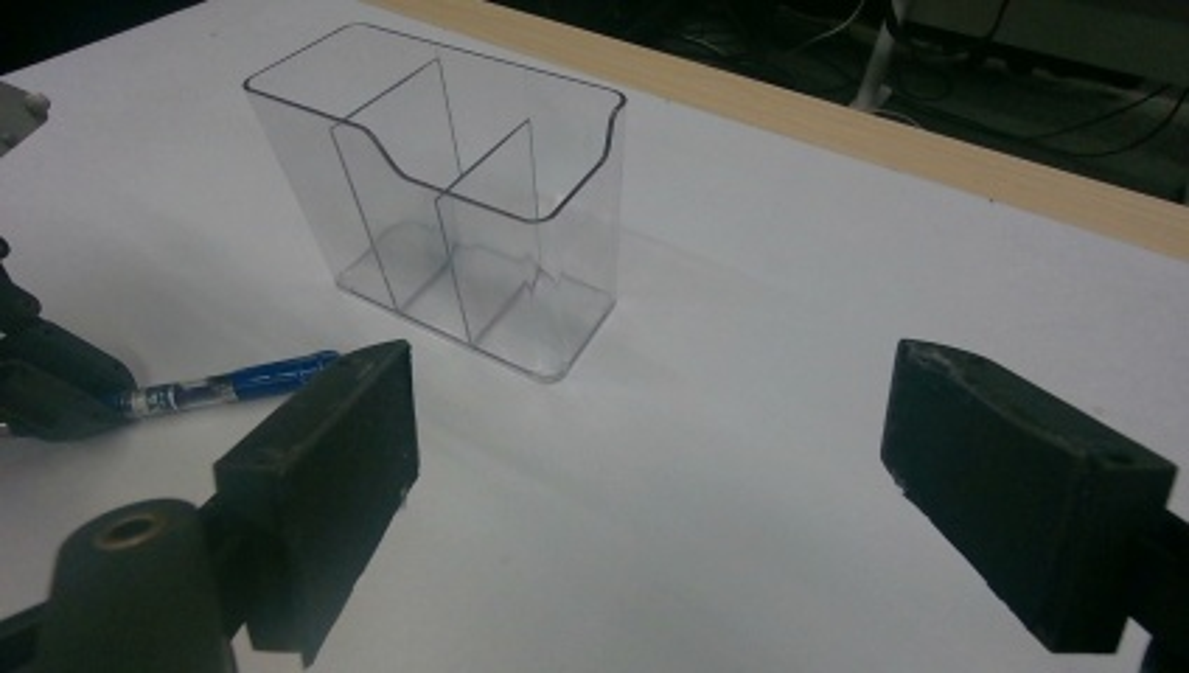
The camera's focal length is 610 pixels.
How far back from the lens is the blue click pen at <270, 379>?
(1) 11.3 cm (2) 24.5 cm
2
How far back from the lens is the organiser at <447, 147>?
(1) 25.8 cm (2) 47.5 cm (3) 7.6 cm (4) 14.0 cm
1
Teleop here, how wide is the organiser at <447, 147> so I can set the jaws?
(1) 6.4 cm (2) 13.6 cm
2
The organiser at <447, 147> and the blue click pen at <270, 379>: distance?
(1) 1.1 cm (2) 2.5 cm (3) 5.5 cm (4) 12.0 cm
4
